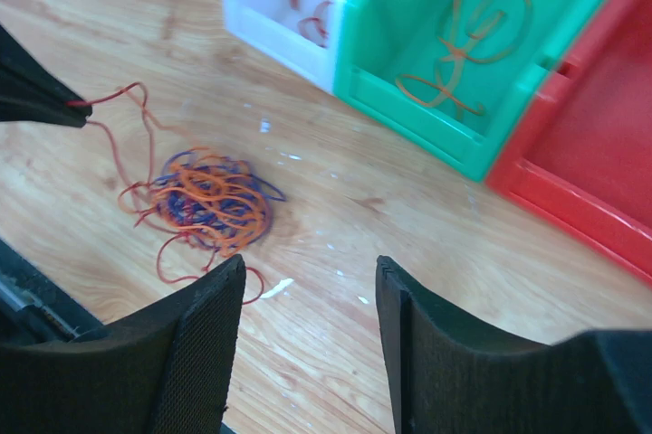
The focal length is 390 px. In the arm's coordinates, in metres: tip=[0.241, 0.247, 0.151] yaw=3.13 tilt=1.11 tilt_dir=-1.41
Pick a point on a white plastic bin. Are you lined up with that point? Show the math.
White plastic bin: at (262, 22)
Where the gripper would land if it went straight down: (384, 281)
Error right in the picture ≈ -0.078 m
Error up in the picture ≈ 0.195 m
Picture right, in the arm's axes = (cos(yaw), sin(yaw)) = (cos(3.13), sin(3.13)) = (-1.000, 0.012)
Picture up, in the arm's axes = (-sin(yaw), cos(yaw)) = (-0.012, -1.000)
Move = error right × picture right + error up × picture up = -0.078 × (-1.000, 0.012) + 0.195 × (-0.012, -1.000) = (0.076, -0.196) m
New position = tip + move = (0.241, 0.247) + (0.076, -0.196) = (0.317, 0.051) m
Length of the move = √(0.076² + (-0.196)²) = 0.210 m
Lined up (within 0.02 m)? 0.210 ≥ 0.02, so no
